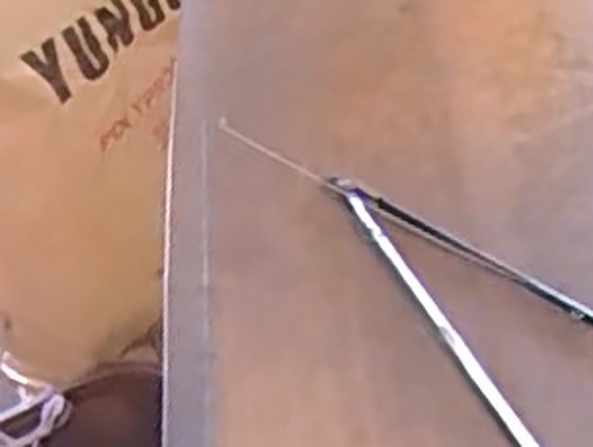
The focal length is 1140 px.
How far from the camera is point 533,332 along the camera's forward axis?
34.7 centimetres

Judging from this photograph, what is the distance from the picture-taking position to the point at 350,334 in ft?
1.184

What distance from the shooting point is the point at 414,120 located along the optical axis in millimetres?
449

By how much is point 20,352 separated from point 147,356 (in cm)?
16.2

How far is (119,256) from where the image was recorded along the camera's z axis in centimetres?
102.5

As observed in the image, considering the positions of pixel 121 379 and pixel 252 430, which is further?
pixel 121 379

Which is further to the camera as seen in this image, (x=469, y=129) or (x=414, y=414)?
(x=469, y=129)

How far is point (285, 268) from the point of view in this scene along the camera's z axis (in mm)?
390

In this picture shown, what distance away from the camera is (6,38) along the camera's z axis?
0.903 metres

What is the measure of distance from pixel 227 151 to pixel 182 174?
19 mm

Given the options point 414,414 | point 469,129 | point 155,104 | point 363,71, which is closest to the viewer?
point 414,414

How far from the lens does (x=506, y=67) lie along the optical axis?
460mm

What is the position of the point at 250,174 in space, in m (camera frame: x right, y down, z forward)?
(-0.017, -0.018, 0.431)

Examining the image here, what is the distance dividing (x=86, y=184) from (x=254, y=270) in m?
0.611

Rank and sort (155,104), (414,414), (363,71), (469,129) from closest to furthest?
(414,414) → (469,129) → (363,71) → (155,104)

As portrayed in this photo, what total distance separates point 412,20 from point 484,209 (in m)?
0.146

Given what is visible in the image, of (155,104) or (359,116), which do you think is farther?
(155,104)

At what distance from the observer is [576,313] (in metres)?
0.350

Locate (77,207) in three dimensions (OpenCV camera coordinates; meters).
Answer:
(-0.184, -0.014, 0.994)

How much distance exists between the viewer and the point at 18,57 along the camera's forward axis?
35.73 inches

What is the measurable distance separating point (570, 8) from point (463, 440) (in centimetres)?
24.3

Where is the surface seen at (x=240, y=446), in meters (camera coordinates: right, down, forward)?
(-0.015, 0.063, 0.337)

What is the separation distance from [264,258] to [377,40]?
15.1 cm
